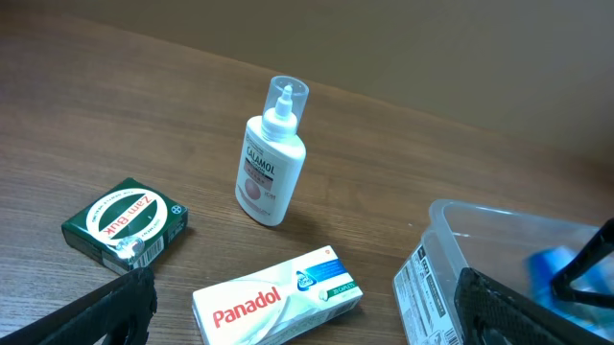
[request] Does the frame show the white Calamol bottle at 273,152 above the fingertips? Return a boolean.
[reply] True.
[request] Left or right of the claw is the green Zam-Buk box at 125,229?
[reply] Easy: left.
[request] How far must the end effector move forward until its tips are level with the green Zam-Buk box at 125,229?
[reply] Around 11.8 cm forward.
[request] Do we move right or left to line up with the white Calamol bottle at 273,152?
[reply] Going by the photo, left.
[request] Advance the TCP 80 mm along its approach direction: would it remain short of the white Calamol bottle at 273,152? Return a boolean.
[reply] True
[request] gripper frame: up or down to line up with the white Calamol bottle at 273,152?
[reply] Move down.
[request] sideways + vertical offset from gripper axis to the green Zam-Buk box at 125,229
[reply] It's 13.8 cm left and 6.8 cm down.
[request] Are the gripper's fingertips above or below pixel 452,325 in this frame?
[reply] The gripper's fingertips appear above pixel 452,325 in the frame.
